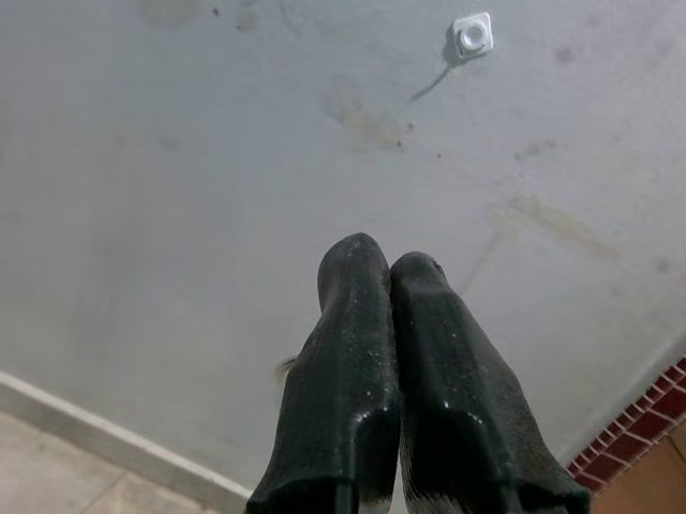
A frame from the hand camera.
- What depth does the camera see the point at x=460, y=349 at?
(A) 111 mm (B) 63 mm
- B
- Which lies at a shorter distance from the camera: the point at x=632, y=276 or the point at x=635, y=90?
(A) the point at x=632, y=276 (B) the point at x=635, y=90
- B
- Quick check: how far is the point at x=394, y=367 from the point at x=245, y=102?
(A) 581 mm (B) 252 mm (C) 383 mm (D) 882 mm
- A
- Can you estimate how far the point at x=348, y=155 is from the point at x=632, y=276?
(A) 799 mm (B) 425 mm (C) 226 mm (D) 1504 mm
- B
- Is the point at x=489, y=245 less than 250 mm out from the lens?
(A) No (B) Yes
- A
